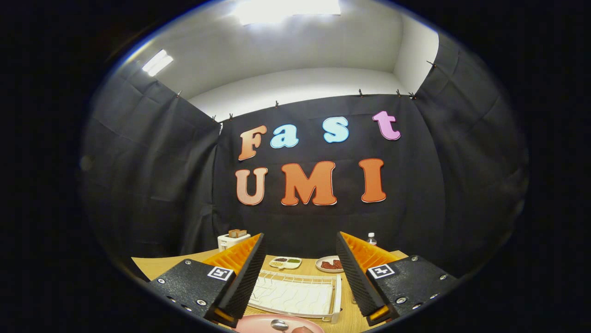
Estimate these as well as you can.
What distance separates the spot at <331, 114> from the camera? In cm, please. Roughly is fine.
106

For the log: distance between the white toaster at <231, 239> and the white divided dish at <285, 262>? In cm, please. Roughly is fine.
30

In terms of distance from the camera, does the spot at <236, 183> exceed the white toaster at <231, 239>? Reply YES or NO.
YES

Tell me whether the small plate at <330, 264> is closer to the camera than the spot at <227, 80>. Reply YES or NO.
YES

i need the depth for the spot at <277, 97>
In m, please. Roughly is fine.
1.48

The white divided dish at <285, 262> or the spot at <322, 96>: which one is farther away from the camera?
spot at <322, 96>

